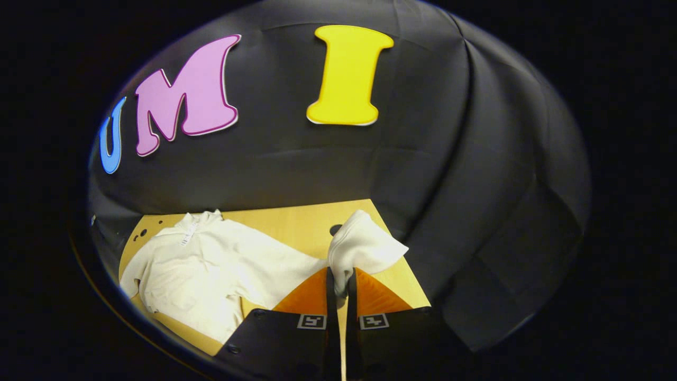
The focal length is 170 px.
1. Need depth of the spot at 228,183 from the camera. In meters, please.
about 0.422 m
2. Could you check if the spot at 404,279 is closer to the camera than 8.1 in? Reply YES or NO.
NO
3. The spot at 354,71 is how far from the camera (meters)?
about 0.298 m
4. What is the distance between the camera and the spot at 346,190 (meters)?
about 0.563 m
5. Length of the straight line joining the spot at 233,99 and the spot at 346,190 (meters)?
about 0.453 m
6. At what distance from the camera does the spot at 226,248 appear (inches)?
about 14.1 in
